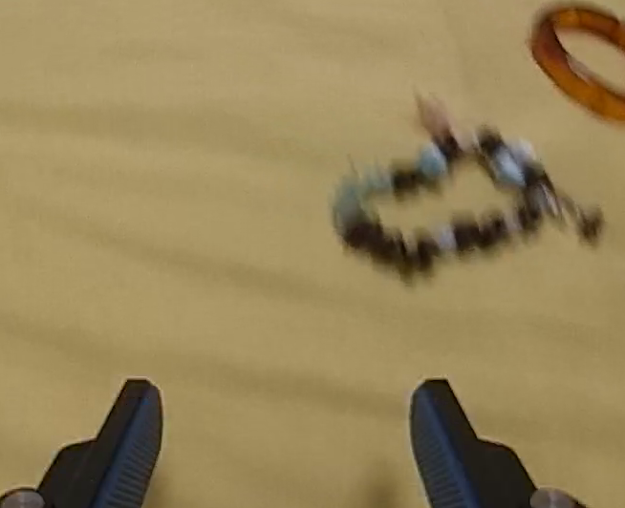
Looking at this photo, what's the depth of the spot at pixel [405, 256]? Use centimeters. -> The camera is 18.2 cm from the spot at pixel [405, 256].
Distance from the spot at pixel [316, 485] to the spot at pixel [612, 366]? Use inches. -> Around 4.0 in, point to point.
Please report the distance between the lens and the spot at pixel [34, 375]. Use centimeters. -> About 15.4 cm.
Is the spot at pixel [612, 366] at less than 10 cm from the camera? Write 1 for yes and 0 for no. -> 0
